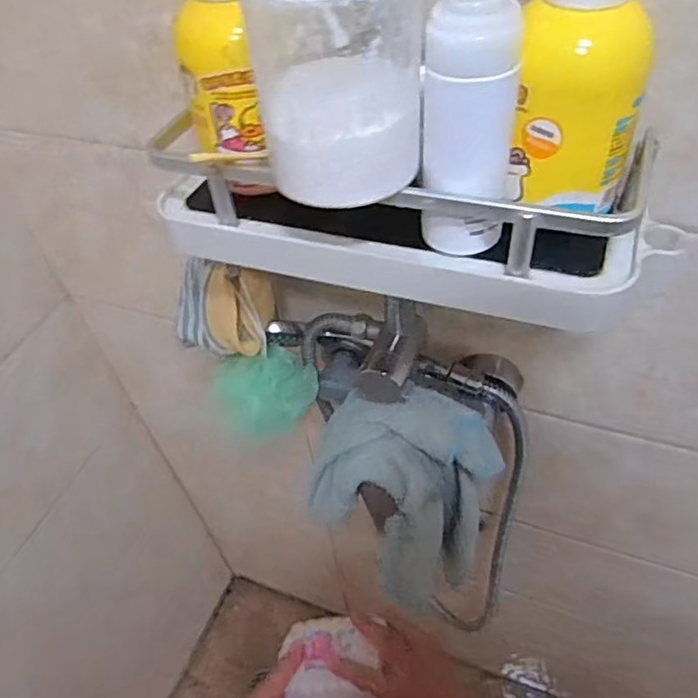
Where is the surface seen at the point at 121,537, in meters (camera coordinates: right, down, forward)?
(-0.373, 0.310, 0.980)

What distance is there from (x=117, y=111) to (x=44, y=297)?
314 mm

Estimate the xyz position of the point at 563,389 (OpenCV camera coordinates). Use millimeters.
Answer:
(196, 37, 549)

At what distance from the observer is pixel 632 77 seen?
321 mm

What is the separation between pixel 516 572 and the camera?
3.690 feet

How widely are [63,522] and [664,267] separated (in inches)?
32.49

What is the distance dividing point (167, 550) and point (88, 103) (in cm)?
81.5

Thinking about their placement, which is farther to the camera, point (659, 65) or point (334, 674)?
point (334, 674)

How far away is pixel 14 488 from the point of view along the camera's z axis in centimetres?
76.0

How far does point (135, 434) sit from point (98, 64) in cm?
58.4

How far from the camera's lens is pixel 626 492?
631mm

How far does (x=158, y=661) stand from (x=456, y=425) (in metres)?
0.99

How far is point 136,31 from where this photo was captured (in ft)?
1.46

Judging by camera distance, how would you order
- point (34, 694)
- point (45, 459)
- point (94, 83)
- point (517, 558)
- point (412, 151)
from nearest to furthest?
point (412, 151) < point (94, 83) < point (45, 459) < point (34, 694) < point (517, 558)

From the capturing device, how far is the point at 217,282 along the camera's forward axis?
48.2 cm

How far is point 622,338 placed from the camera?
479mm

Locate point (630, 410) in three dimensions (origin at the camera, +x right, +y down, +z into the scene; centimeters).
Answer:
(24.8, 5.4, 53.0)

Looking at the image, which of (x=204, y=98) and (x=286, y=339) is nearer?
(x=204, y=98)

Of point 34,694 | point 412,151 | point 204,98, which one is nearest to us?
point 412,151

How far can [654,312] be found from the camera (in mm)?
451

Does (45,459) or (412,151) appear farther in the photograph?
(45,459)

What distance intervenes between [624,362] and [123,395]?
67.6 centimetres

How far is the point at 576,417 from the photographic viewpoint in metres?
0.56
